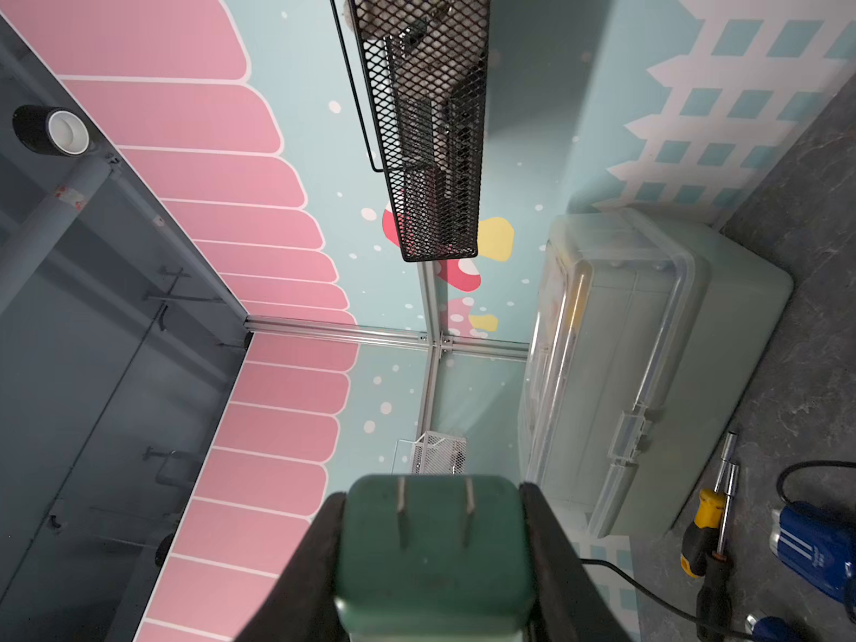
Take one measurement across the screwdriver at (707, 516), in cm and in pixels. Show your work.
Physical size ≈ 17.6 cm
Endpoints: (688, 574), (735, 433)
Size in pixels = √((735 − 688)² + (574 − 433)²) = 149 px
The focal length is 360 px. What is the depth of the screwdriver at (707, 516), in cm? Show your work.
Distance from the camera = focal length × physical size / size in pixels = 360 × 17.6 / 149 = 42.5 cm
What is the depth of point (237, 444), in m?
0.90
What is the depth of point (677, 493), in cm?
49.8
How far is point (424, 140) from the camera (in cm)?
29.2
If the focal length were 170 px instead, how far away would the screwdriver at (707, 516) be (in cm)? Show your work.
Distance from the camera = focal length × physical size / size in pixels = 170 × 17.6 / 149 = 20.1 cm
